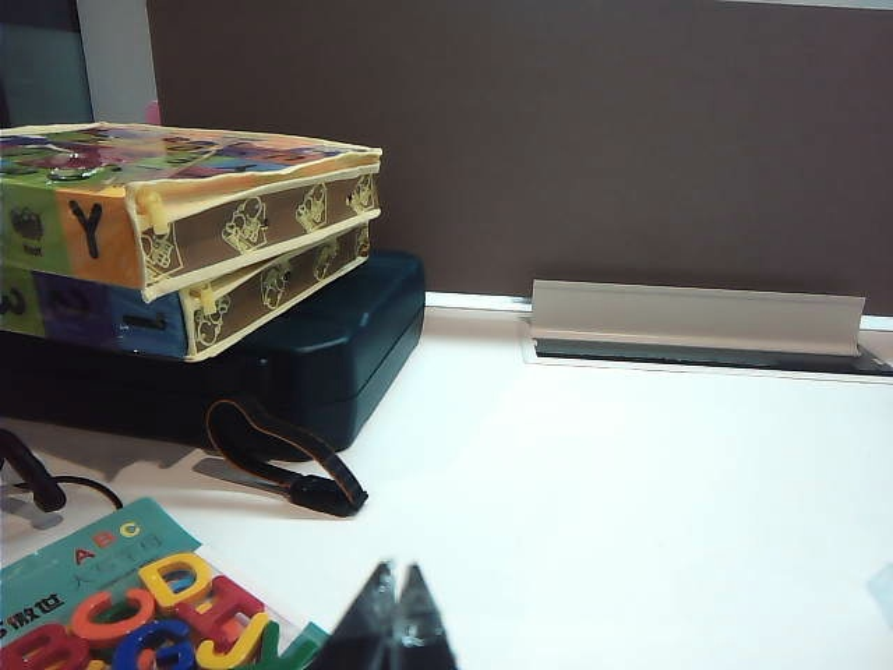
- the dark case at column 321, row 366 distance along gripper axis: 29.8cm
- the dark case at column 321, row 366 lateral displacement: 8.6cm to the left
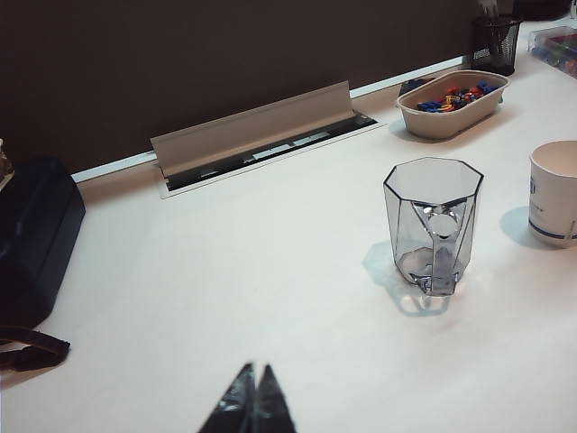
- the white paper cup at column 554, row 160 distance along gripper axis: 32.1cm
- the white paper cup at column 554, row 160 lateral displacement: 26.1cm to the right
